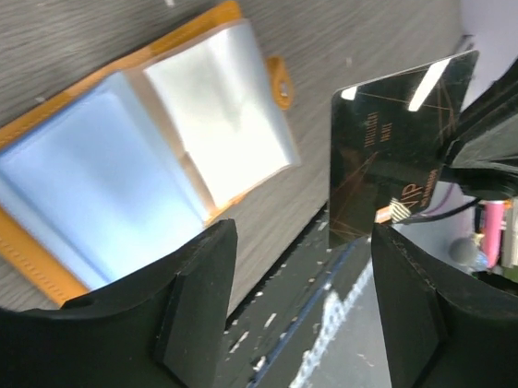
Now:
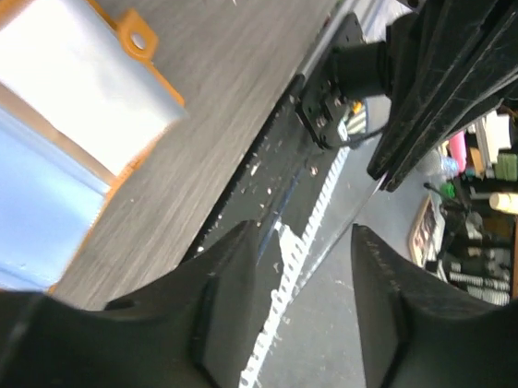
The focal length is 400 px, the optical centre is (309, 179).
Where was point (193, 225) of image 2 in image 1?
[260, 268]
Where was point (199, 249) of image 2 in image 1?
[258, 293]
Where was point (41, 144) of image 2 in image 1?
[170, 162]
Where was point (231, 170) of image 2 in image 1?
[303, 223]
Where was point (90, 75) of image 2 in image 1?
[232, 109]
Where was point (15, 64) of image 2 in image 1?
[176, 86]
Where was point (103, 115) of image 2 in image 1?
[228, 148]
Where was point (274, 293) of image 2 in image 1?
[306, 354]
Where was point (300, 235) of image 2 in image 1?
[342, 300]
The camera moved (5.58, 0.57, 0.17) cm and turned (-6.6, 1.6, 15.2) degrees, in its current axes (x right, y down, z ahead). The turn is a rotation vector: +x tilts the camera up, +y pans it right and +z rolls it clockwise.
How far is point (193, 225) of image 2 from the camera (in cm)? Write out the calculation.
Same point in image 1: (260, 268)
Lens distortion: small
With the camera's turn undone = (260, 268) rotated by (6.6, -1.6, -15.2) degrees = (268, 232)
Shift in x = 268 − 193 = 75 px
Pixels from centre = 268 − 309 = -41 px
Depth = (focal length × move right − pixels from centre × move ahead) ÷ shift = (400 × 5.58 − (-41) × 0.17) ÷ 75 = (2232 − (-6.97)) ÷ 75 = 2238.97 ÷ 75 = 29.9 cm
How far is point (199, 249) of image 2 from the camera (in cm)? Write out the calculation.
Same point in image 1: (258, 293)
Lens distortion: small
With the camera's turn undone = (258, 293) rotated by (6.6, -1.6, -15.2) degrees = (273, 256)
Shift in x = 273 − 199 = 74 px
Pixels from centre = 273 − 309 = -36 px
Depth = (focal length × move right − pixels from centre × move ahead) ÷ shift = (400 × 5.58 − (-36) × 0.17) ÷ 74 = (2232 − (-6.12)) ÷ 74 = 2238.12 ÷ 74 = 30.2 cm
